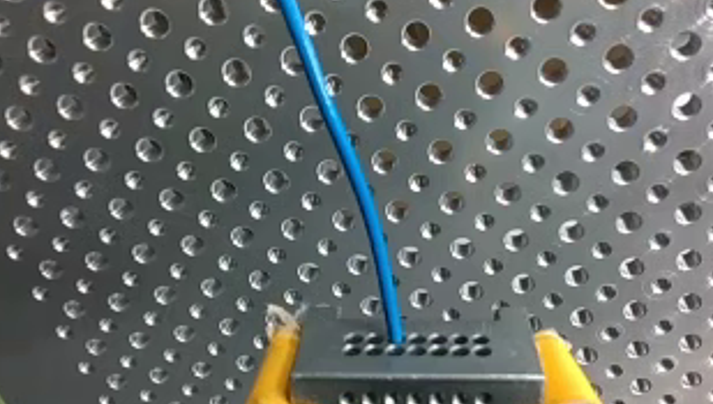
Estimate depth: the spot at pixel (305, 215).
25.6 centimetres
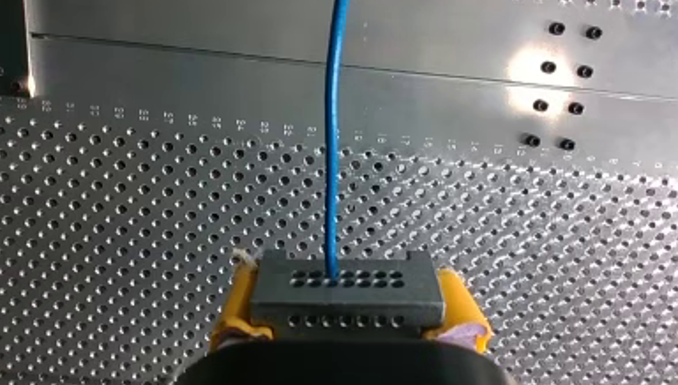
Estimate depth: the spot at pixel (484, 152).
45.5 centimetres
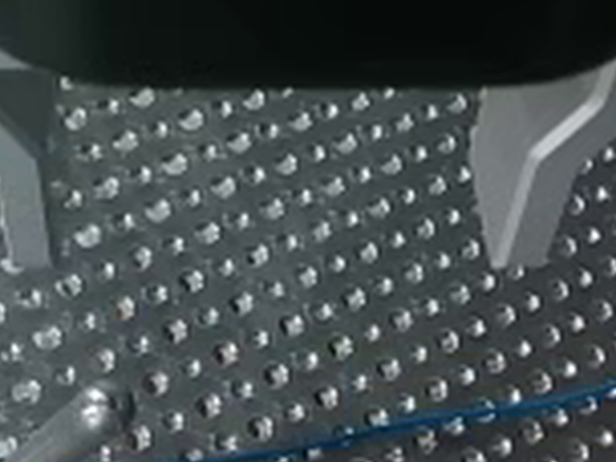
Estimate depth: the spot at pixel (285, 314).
44.6 centimetres
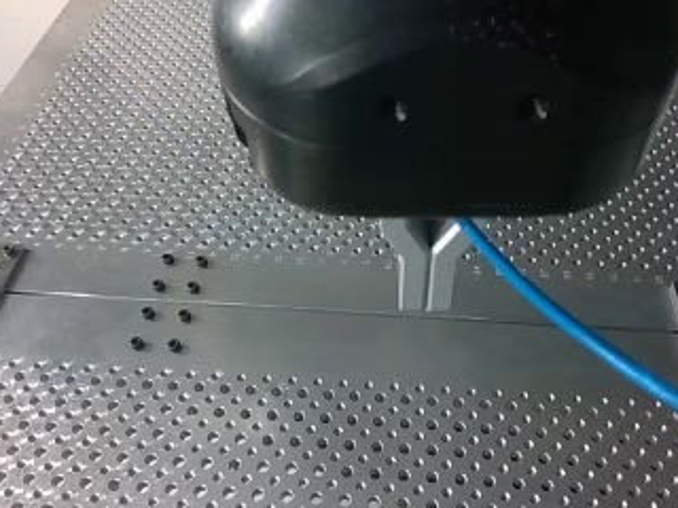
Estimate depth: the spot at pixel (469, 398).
48.5 centimetres
